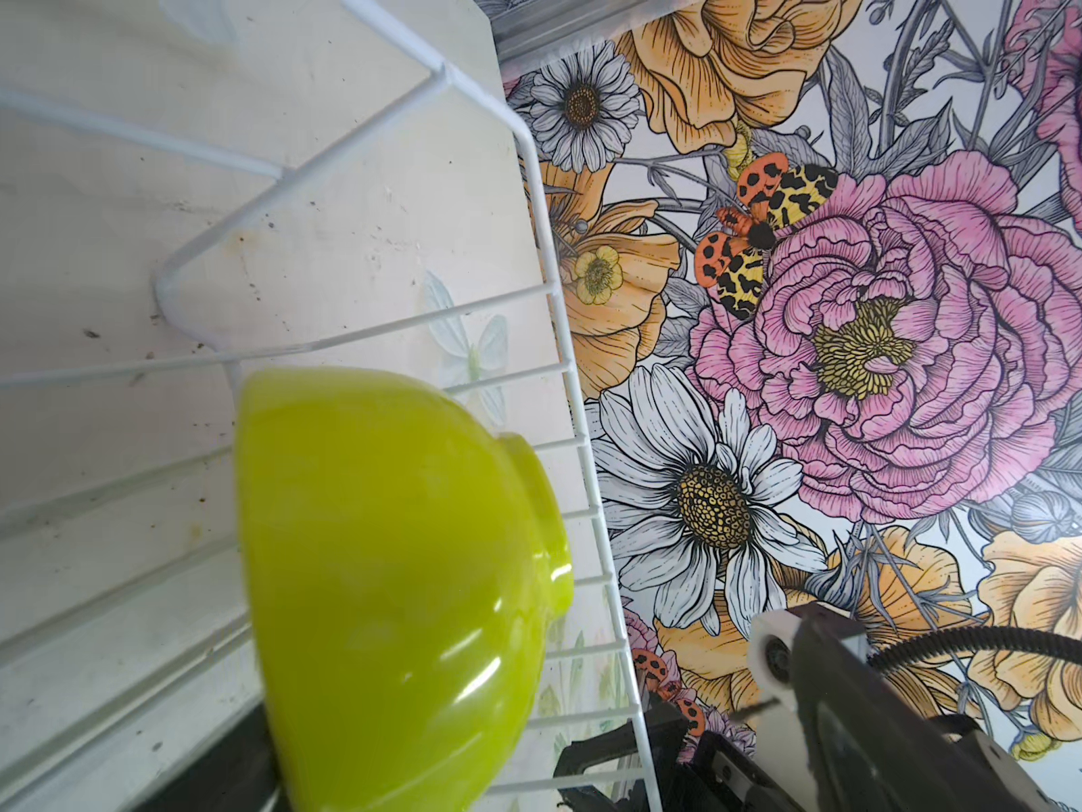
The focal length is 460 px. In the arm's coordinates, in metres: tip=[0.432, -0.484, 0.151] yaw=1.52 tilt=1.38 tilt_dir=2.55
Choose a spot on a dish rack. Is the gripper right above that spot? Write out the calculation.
Dish rack: pixel (56, 756)
Going straight down, the gripper lands at: (159, 666)
Error right in the picture ≈ -0.015 m
Error up in the picture ≈ -0.019 m
Picture right, in the arm's axes = (cos(yaw), sin(yaw)) = (cos(1.52), sin(1.52)) = (0.051, 0.999)
Picture up, in the arm's axes = (-sin(yaw), cos(yaw)) = (-0.999, 0.051)
Move = error right × picture right + error up × picture up = -0.015 × (0.051, 0.999) + (-0.019) × (-0.999, 0.051) = (0.018, -0.016) m
Target = tip + move = (0.432, -0.484) + (0.018, -0.016) = (0.450, -0.500) m
Distance to move = √(0.018² + (-0.016)²) = 0.024 m
Lined up (within 0.02 m)? 0.024 ≥ 0.02, so no
